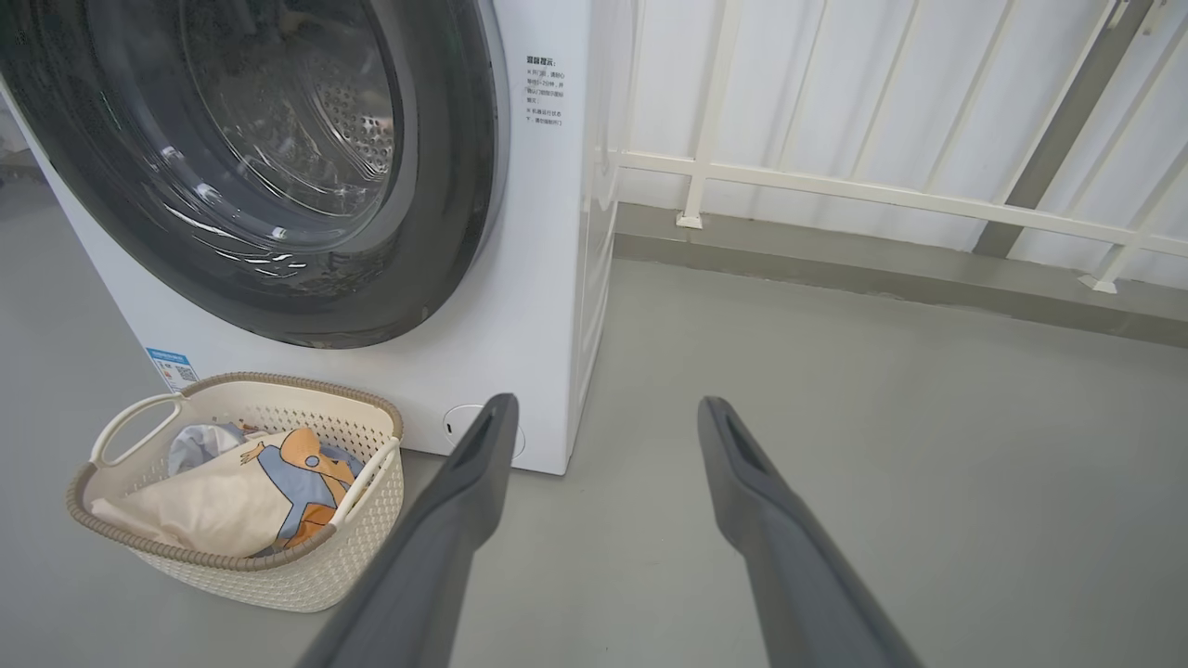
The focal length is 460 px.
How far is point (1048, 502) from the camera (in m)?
0.62
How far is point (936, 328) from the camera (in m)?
1.01
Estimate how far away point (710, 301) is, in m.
1.04
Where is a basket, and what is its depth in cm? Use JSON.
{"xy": [299, 581], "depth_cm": 39.0}
